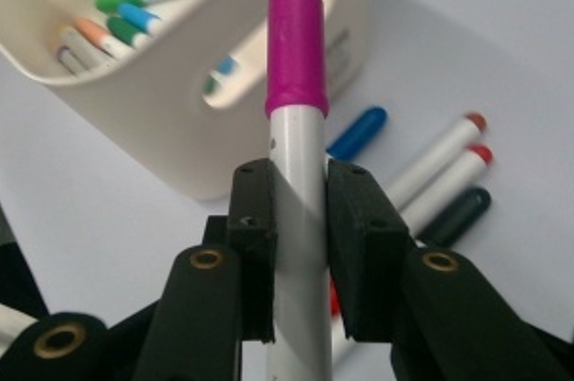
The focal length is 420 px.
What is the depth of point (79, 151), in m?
0.326
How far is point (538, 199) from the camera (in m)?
0.228
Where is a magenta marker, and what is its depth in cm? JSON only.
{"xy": [298, 360], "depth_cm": 8.1}
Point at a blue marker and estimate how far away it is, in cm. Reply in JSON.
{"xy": [348, 145], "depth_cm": 25.7}
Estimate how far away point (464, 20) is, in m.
0.290
